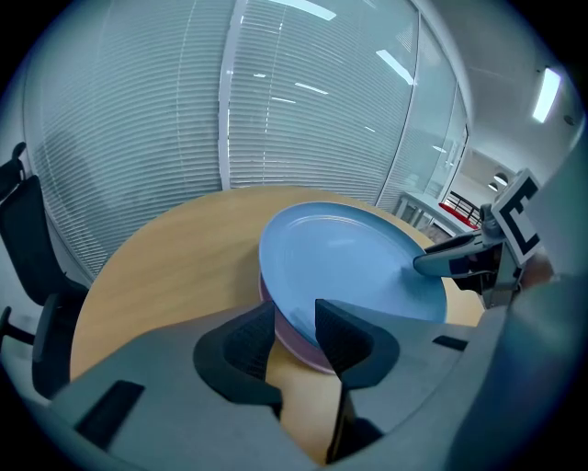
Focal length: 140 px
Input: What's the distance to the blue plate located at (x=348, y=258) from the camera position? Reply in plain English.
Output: The blue plate located at (x=348, y=258) lies at roughly 174 millimeters from the camera.
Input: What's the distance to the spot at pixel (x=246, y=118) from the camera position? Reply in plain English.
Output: The spot at pixel (x=246, y=118) lies at roughly 432 millimeters from the camera.
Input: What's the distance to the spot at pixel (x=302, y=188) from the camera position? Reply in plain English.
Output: The spot at pixel (x=302, y=188) lies at roughly 647 millimeters from the camera.
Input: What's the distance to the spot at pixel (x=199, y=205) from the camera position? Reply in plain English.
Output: The spot at pixel (x=199, y=205) lies at roughly 394 millimeters from the camera.
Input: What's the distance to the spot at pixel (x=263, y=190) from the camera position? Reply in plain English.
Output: The spot at pixel (x=263, y=190) lies at roughly 545 millimeters from the camera.
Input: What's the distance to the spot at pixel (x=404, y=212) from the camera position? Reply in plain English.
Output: The spot at pixel (x=404, y=212) lies at roughly 1522 millimeters from the camera.
